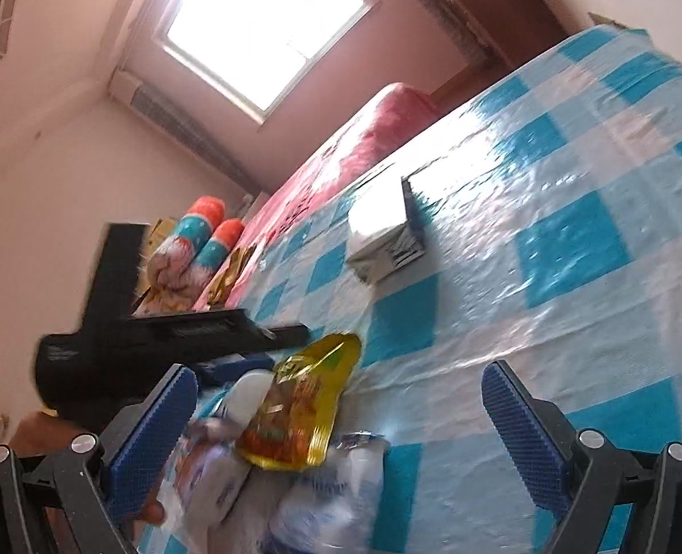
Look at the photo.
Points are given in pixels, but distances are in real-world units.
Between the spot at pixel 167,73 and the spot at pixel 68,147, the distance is 114 cm.
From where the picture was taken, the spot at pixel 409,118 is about 132 cm away.
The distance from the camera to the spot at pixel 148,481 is 7 cm.
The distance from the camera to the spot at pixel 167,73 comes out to 259 cm.
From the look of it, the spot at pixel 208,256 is 219 cm from the camera.
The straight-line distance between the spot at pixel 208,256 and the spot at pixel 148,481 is 227 cm.
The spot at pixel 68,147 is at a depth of 233 cm.
